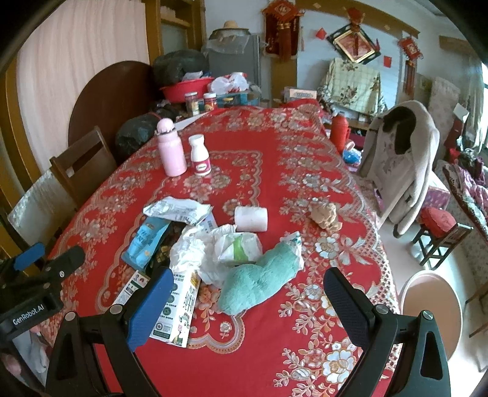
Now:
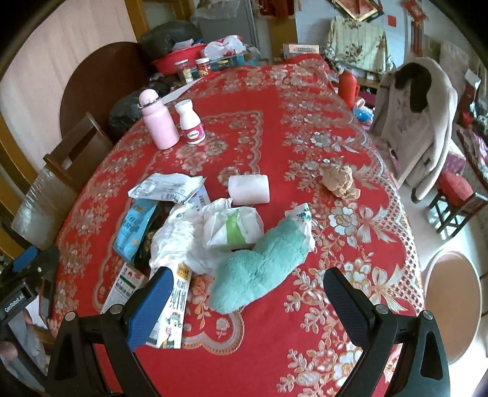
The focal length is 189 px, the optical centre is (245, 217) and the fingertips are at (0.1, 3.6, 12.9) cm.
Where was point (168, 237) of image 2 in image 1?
[186, 249]
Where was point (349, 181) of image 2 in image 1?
[333, 215]
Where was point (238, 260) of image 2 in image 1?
[244, 270]
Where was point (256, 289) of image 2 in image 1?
[258, 294]
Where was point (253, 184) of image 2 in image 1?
[254, 215]
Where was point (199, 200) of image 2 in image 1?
[208, 224]
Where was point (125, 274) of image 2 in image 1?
[137, 280]
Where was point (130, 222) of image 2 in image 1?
[143, 236]
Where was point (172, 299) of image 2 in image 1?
[185, 302]
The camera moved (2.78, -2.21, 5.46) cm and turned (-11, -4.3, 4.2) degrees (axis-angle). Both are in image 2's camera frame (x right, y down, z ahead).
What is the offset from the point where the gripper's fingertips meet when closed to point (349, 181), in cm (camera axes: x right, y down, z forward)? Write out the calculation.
Match in image 1: (333, 215)
Lens distortion: too large to triangulate
Estimated depth ≈ 24.4 cm
Right of the camera ≈ 15.4 cm
Down from the camera ≈ -5.3 cm
Offset = (right, down, depth) - fingertips = (15.4, -5.3, 24.4) - (0.1, 3.6, 12.9) = (15.3, -8.9, 11.5) cm
Would the fingertips close on that exact spot? no
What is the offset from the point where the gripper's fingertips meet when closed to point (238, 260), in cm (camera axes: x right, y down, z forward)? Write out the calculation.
Match in image 1: (244, 270)
Lens distortion: small
With the camera's turn undone = (244, 270) rotated by (11, 4.3, -4.2) degrees = (260, 232)
Disparity in y = 232 - 260 = -28 px
Pixels from centre = 232 - 217 = 15 px
Depth = (focal length × move down - pixels from centre × move ahead) / disparity = (189 × (-2.21) - 15 × 5.46) / (-28) = (-417.69 - 81.9) / (-28) = -499.59 / (-28) = 17.8 cm
Right of the camera = (x - centre x) × depth / focal length = (238 - 245) × 17.8 / 189 = -0.7 cm
Down from the camera = (y - centre y) × depth / focal length = (260 - 217) × 17.8 / 189 = 4.0 cm
Offset = (right, down, depth) - fingertips = (-0.7, 4.0, 17.8) - (0.1, 3.6, 12.9) = (-0.8, 0.4, 4.9) cm
Would the fingertips close on that exact spot? no
